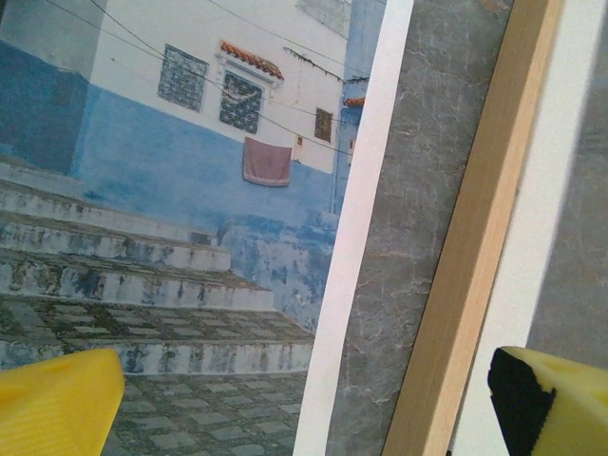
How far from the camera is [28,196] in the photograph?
0.119m

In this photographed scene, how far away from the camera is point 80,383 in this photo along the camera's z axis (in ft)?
0.258

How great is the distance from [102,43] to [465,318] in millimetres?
205

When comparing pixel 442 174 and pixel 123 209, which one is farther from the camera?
pixel 442 174

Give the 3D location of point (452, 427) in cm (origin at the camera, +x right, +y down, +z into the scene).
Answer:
(8.2, 10.6, 19.8)

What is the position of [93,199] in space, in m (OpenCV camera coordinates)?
(-0.071, -0.010, 0.128)

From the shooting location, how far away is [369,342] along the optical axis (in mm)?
198

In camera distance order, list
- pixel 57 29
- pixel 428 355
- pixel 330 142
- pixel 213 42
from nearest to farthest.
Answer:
1. pixel 57 29
2. pixel 213 42
3. pixel 330 142
4. pixel 428 355

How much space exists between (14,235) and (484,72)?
0.259 m

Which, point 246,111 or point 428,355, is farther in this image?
point 428,355

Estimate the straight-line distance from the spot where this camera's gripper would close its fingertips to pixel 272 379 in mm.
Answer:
80

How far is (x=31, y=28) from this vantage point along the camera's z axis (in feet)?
0.387

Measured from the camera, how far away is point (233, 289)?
0.155 m

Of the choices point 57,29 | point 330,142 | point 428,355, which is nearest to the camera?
point 57,29

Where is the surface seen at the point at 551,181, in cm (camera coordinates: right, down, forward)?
(19.1, -3.6, 28.1)

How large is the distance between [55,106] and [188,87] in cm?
4.5

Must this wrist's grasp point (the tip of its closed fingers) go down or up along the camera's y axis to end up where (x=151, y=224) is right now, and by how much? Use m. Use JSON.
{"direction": "up", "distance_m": 0.036}

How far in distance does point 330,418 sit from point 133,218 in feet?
0.427

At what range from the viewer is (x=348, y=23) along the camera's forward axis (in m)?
0.178

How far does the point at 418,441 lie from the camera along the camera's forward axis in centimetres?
19.3

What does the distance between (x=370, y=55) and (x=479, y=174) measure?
9.5 centimetres

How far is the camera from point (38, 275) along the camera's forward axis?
121 millimetres

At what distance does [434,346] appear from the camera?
0.204m

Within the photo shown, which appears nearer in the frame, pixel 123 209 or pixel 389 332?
pixel 123 209

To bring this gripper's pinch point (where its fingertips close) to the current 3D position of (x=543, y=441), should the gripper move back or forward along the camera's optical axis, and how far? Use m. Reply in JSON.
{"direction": "back", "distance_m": 0.020}

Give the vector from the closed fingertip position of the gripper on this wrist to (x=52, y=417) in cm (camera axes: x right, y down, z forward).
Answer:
(-4.8, 0.1, -2.3)

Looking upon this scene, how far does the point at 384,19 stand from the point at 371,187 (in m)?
0.086
